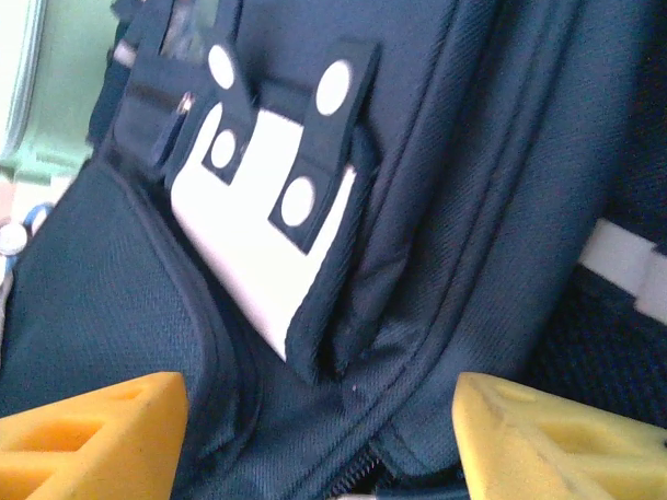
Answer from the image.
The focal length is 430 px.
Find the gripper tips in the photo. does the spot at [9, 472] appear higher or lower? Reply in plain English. In the photo, the spot at [9, 472] appears lower than the gripper tips.
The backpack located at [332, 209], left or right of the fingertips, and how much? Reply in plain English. That's 0.003 m right.
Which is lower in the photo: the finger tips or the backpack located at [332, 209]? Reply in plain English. In the photo, the finger tips appear lower than the backpack located at [332, 209].
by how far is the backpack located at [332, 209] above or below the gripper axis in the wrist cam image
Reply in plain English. 0.026 m up in the tool frame.
